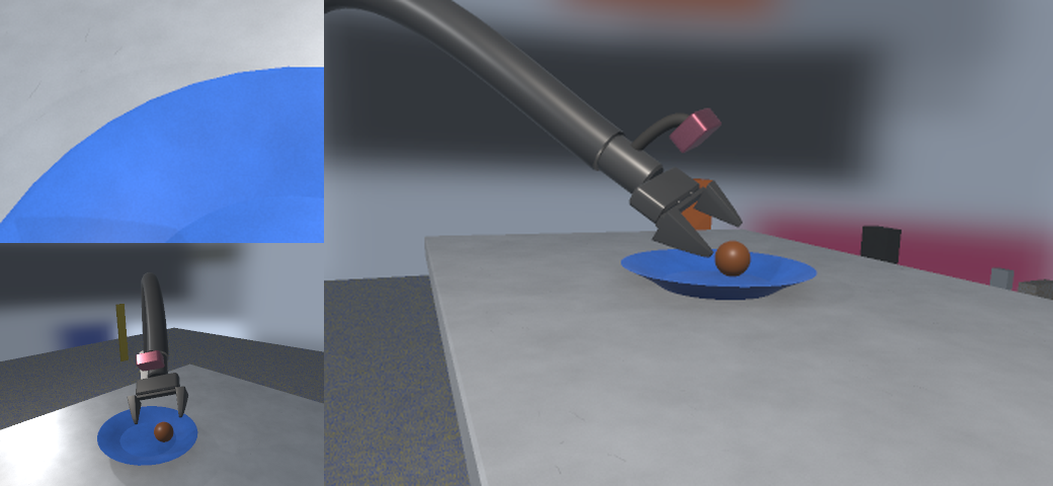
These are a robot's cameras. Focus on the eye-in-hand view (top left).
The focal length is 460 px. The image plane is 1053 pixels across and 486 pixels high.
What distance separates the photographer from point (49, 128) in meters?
0.209

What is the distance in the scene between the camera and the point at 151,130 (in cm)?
17.2

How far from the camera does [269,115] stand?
0.168 m

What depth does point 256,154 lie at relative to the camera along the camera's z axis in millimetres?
166

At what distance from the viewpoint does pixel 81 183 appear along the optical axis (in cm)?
16.4
